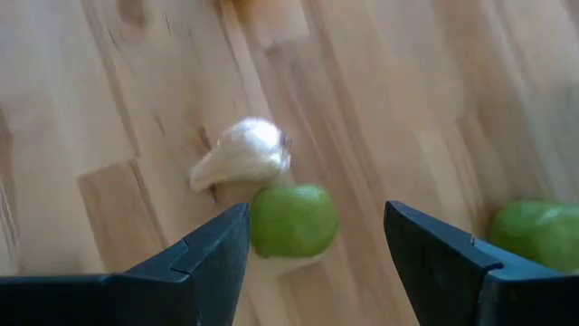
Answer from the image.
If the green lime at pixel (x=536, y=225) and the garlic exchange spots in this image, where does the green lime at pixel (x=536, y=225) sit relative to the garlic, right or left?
left

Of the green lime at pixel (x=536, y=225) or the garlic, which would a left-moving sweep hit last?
the garlic

